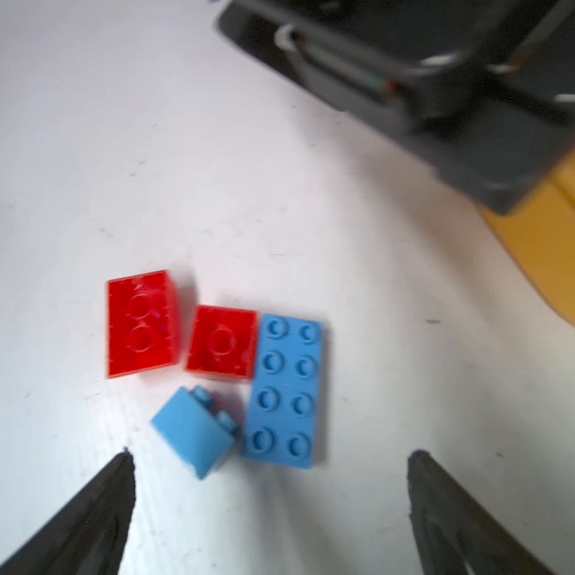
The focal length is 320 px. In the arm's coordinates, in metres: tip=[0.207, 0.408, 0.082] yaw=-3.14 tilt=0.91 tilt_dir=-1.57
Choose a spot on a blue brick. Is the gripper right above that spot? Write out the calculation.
Blue brick: at (279, 440)
Where the gripper would land: (268, 459)
Gap right in the picture ≈ 0.005 m
Gap up in the picture ≈ 0.007 m
Picture right, in the arm's axes = (cos(yaw), sin(yaw)) = (cos(-3.14), sin(-3.14)) = (-1.000, -0.002)
Picture up, in the arm's axes = (-sin(yaw), cos(yaw)) = (0.002, -1.000)
Move = gap right × picture right + gap up × picture up = 0.005 × (-1.000, -0.002) + 0.007 × (0.002, -1.000) = (-0.005, -0.007) m
Goal = tip + move = (0.207, 0.408) + (-0.005, -0.007) = (0.202, 0.401) m
Distance to move = √((-0.005)² + (-0.007)²) = 0.009 m
Lined up (within 0.02 m)? 0.009 < 0.02, so yes
